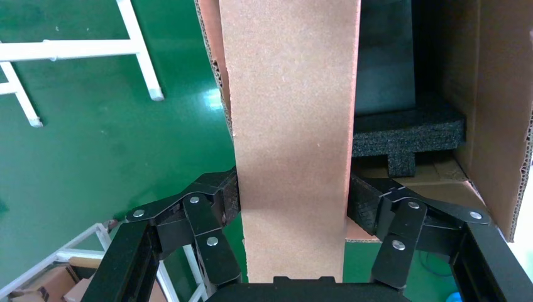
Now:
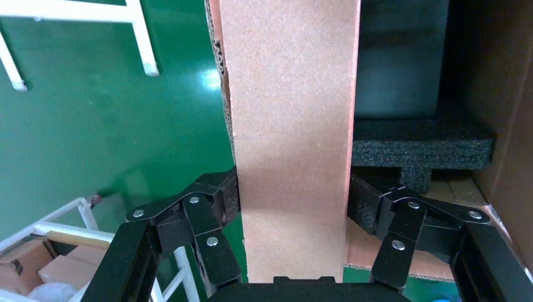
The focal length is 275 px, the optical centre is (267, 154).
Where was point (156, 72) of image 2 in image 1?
[161, 97]
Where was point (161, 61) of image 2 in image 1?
[165, 86]
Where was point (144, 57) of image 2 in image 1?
[149, 84]
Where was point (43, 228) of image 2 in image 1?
[65, 254]
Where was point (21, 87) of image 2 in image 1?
[37, 123]
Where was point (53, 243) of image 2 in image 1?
[76, 269]
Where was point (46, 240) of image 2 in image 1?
[68, 266]
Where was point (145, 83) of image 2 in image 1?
[151, 108]
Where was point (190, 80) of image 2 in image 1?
[193, 100]
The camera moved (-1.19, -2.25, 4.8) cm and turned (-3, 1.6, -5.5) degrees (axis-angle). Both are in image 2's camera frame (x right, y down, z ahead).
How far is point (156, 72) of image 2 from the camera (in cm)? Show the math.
Same point in image 1: (161, 97)
Lens distortion: small
Without the rotation = (161, 97) rotated by (3, -1.6, 5.5) degrees = (157, 71)
Parallax in x = 157 - 156 = 1 px, too small to triangulate
Depth: about 129.3 cm
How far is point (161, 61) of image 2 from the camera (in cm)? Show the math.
Same point in image 1: (165, 86)
Lens distortion: small
Without the rotation = (165, 86) rotated by (3, -1.6, 5.5) degrees = (162, 60)
Parallax in x = 162 - 161 = 1 px, too small to triangulate
Depth: about 126.3 cm
